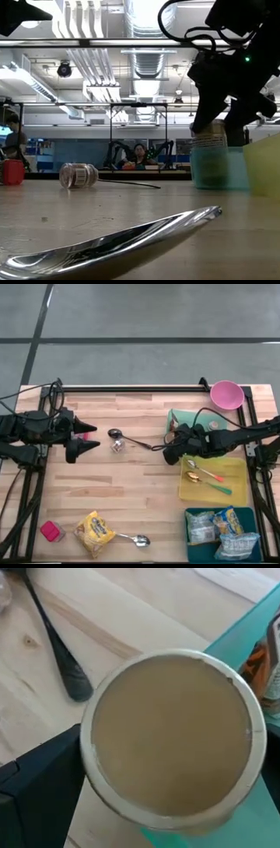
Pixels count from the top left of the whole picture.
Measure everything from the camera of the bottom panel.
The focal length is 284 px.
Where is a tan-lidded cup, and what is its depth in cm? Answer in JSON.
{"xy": [173, 740], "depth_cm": 9.0}
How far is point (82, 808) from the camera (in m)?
0.19
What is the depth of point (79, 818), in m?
0.19
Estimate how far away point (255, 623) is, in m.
0.23
